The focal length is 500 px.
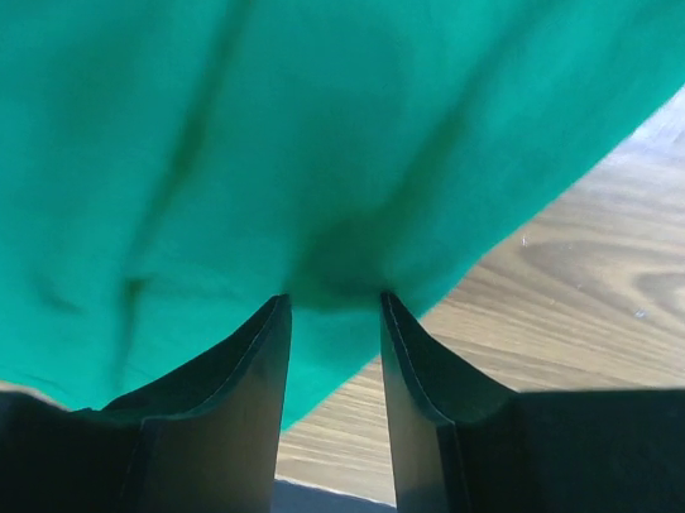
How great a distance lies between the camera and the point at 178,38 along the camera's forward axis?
10.5 centimetres

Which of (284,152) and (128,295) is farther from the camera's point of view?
(128,295)

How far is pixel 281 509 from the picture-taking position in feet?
0.94

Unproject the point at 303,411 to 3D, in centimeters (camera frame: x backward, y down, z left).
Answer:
(-20.1, 6.2, 1.5)

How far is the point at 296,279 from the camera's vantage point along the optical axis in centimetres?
15.0

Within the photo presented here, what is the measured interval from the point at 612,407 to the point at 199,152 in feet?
0.37

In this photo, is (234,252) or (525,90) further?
(234,252)

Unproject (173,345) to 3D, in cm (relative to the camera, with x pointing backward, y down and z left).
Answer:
(-18.1, 3.2, 6.1)

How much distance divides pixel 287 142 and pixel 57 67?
55 millimetres

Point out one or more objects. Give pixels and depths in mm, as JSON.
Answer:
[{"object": "puckered green cloth", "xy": [262, 100], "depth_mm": 112}]

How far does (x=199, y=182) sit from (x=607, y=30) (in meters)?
0.10

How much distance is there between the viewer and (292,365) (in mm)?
180

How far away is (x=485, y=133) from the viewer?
0.11m

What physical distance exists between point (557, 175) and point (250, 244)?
8.4 centimetres

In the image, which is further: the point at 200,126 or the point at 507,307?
the point at 507,307

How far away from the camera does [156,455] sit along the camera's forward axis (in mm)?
51

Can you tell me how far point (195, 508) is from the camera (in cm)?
6.6

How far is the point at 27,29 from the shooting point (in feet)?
0.35
